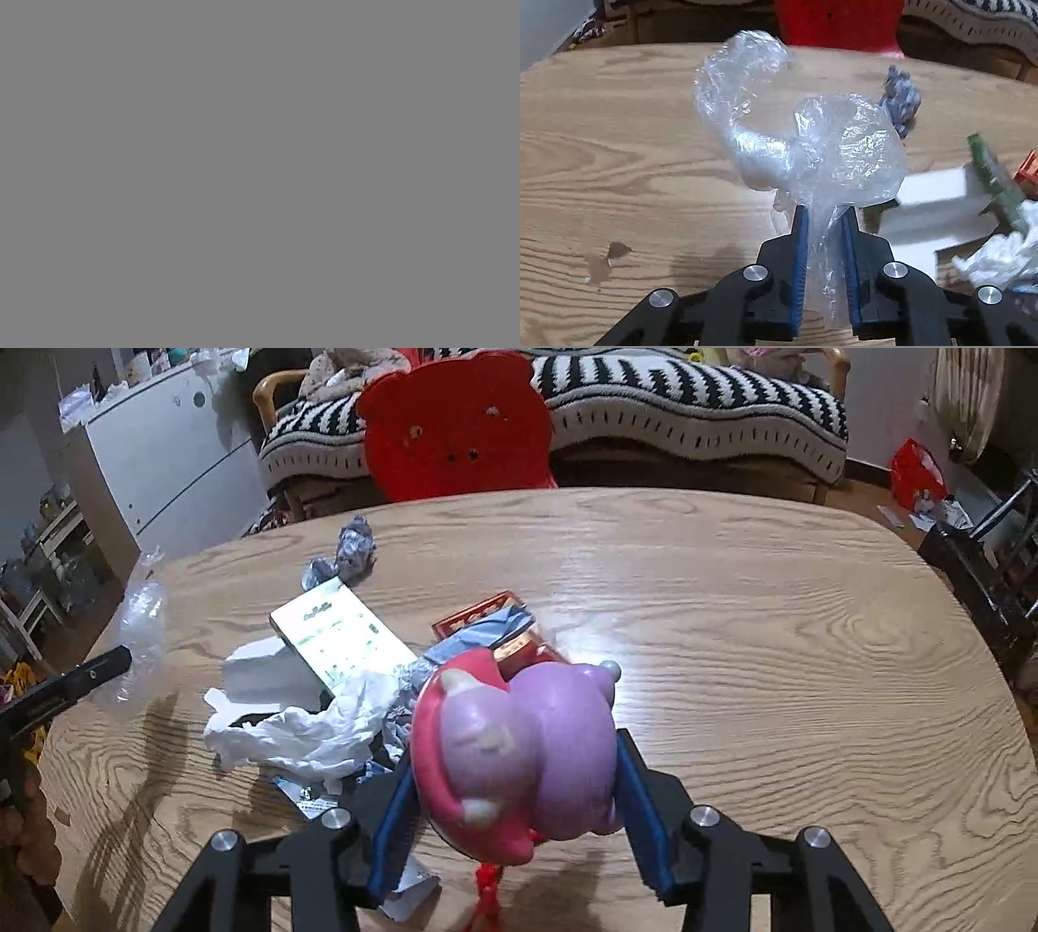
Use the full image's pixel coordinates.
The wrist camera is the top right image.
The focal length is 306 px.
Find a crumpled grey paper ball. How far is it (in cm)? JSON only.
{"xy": [900, 101], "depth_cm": 30.1}
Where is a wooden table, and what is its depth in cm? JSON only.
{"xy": [571, 162], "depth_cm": 20.7}
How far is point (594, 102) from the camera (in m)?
0.263
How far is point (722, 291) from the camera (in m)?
0.066
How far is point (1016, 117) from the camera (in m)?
0.372
